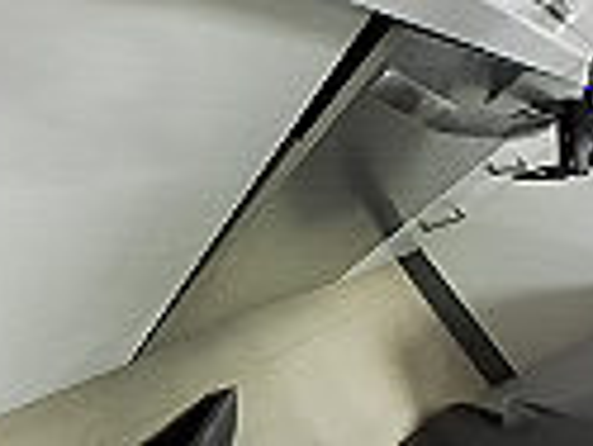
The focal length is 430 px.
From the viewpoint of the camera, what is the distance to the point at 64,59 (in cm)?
25.5

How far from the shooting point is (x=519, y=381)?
1.325 meters

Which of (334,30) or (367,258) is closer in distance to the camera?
(334,30)

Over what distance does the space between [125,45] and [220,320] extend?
742 mm

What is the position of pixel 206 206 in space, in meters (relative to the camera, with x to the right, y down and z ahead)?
(-0.099, -0.018, 0.475)

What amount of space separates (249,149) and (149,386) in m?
0.685

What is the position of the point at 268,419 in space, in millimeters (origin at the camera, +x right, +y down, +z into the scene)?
(-66, 455, 994)

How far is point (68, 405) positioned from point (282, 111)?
0.732 m

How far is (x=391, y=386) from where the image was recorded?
1.252 m

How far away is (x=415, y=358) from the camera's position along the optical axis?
1.380 metres

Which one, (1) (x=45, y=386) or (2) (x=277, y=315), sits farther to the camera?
(2) (x=277, y=315)

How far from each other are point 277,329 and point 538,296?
835mm

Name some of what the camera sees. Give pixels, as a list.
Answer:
- dishwasher [372, 192]

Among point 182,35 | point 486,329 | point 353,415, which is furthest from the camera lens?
point 486,329

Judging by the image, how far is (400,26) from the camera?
0.346 meters

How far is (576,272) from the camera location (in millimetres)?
1278

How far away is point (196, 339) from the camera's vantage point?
1021 mm

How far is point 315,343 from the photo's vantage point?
3.938 feet
